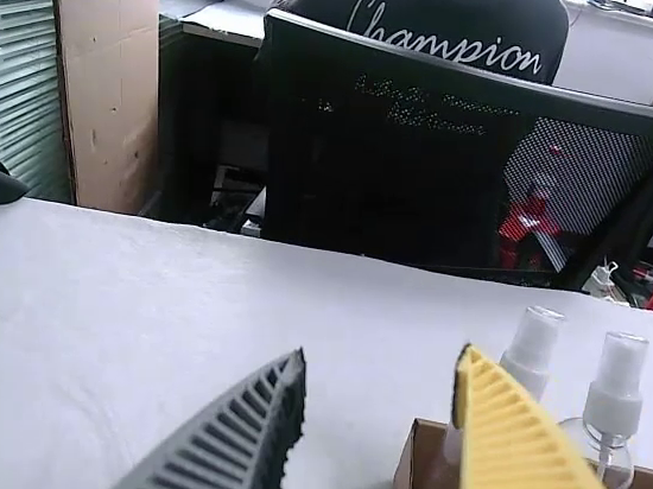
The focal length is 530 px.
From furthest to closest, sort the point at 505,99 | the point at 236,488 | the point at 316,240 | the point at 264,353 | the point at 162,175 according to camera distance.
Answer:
the point at 162,175, the point at 316,240, the point at 505,99, the point at 264,353, the point at 236,488

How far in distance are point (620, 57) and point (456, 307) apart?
216.4 centimetres

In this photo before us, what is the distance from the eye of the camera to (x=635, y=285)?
228.1cm

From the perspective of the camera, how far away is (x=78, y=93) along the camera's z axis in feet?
3.35

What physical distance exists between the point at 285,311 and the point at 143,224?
0.18 m

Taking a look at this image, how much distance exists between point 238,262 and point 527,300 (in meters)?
0.29

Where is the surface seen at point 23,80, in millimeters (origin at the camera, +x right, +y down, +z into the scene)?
(-477, -258, 865)

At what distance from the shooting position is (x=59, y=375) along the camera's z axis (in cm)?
35.2

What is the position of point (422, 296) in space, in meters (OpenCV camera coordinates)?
(0.092, 0.050, 0.512)

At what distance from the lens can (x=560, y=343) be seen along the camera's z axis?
482 mm

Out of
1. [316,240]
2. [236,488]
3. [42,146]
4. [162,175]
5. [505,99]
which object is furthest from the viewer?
[162,175]

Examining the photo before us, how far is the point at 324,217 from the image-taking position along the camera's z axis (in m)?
0.70

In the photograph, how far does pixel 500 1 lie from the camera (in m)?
0.75

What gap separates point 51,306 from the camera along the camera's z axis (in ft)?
1.34

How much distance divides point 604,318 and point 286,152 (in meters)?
0.40

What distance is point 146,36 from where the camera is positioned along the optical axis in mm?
1268

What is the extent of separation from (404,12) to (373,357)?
540mm

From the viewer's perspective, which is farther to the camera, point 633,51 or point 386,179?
point 633,51

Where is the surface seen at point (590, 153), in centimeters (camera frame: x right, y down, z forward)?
(28.6, -9.8, 57.4)

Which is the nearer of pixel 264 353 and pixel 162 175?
pixel 264 353

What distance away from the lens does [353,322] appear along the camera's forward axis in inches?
17.94

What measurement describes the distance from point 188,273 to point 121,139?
89.3 cm
